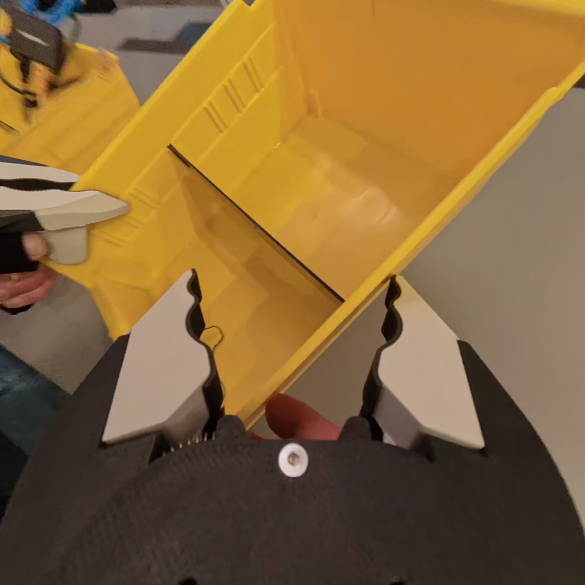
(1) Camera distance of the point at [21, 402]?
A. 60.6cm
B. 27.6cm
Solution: B. 27.6cm
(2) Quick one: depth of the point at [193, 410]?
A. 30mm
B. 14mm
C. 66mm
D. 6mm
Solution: C. 66mm
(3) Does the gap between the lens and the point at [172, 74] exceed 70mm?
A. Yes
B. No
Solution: A. Yes
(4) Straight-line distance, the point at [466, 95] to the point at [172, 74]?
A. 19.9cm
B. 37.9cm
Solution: A. 19.9cm
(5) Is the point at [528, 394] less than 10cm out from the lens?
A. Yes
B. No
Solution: B. No
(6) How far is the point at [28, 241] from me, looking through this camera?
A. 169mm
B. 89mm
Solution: A. 169mm
